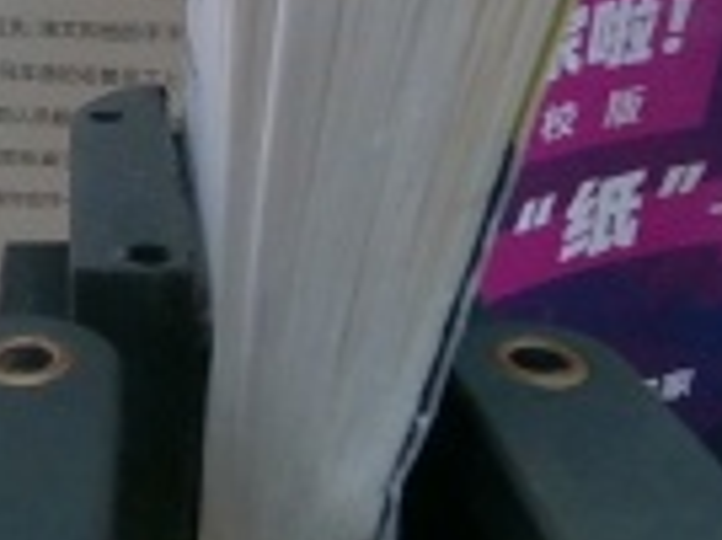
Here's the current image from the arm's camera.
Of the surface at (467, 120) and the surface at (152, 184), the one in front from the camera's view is the surface at (467, 120).
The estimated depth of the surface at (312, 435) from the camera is 2.9 inches.
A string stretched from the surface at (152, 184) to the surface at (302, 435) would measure 1.2 inches.
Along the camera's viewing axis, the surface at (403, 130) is 2.6 inches out.
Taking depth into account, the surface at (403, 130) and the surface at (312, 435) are 0.8 inches apart.
